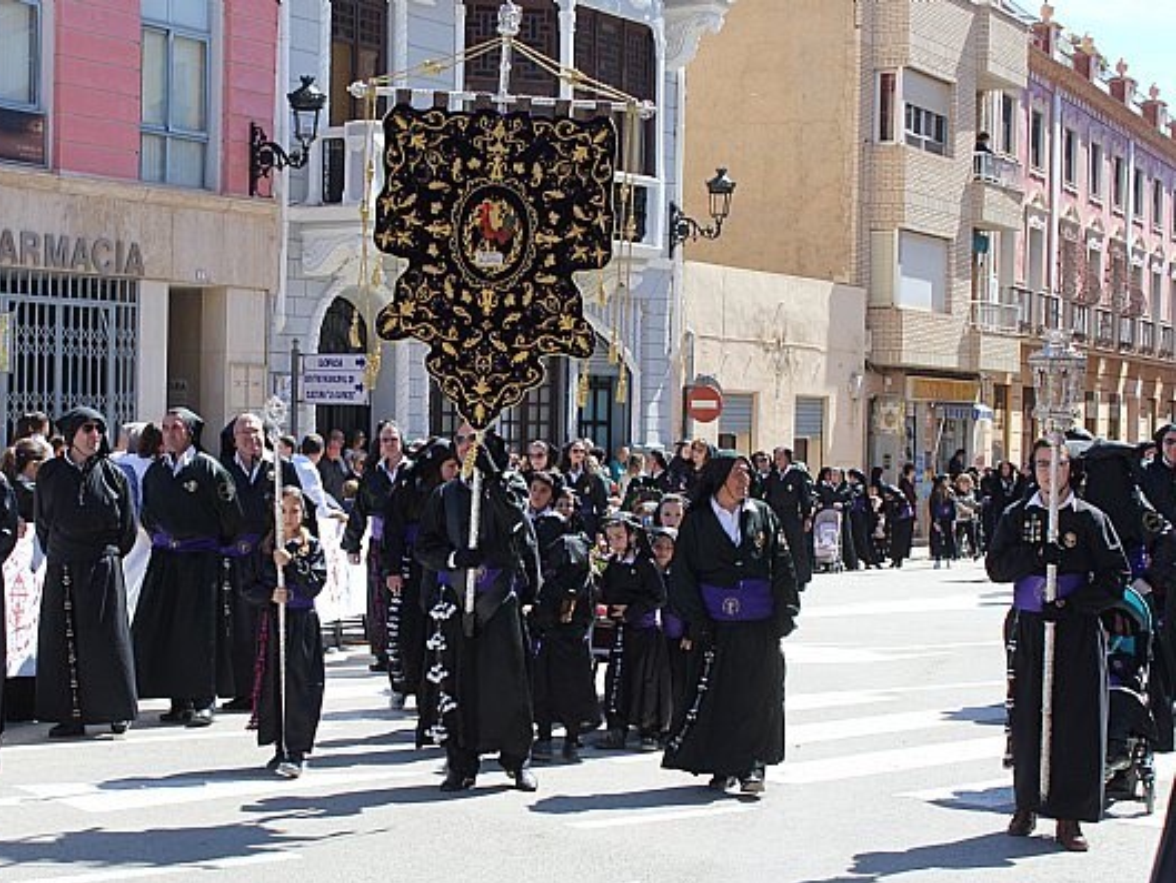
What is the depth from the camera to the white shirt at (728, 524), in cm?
1117.2
